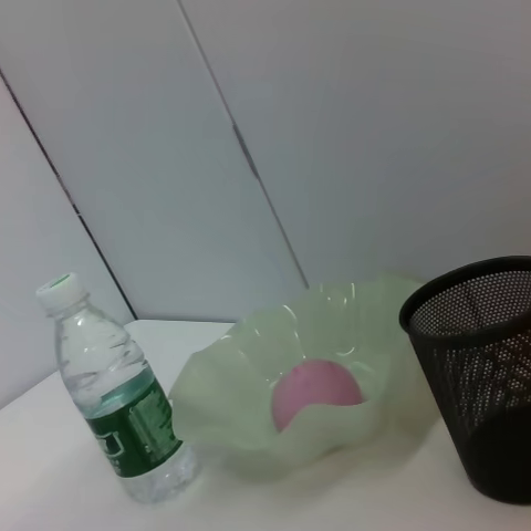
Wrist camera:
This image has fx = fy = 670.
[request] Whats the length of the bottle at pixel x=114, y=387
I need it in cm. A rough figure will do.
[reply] 18 centimeters
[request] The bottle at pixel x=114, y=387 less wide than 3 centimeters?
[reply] no
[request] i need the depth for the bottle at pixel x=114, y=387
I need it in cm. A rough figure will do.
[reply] 47 centimeters
